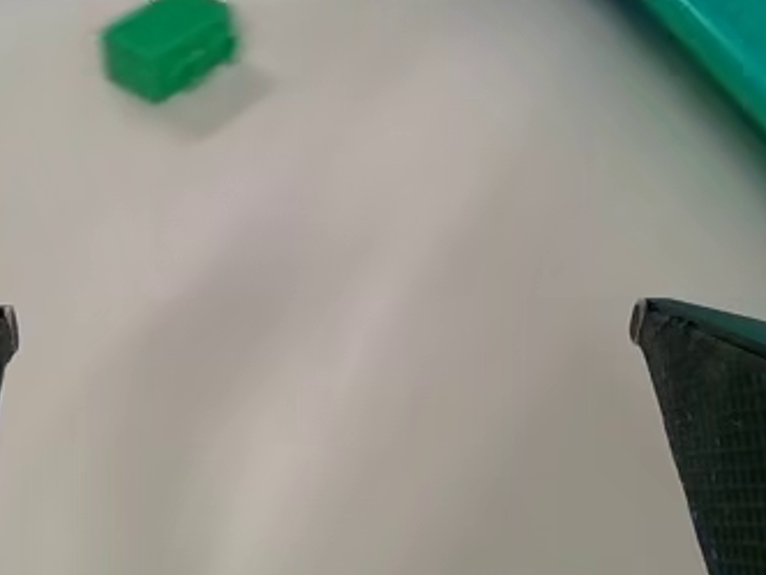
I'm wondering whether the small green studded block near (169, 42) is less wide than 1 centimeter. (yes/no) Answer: no
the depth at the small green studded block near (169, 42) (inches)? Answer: Seen from the camera, the small green studded block near (169, 42) lies at a depth of 9.0 inches.
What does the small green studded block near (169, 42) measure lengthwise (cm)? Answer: At full length, the small green studded block near (169, 42) measures close to 3.6 centimeters.
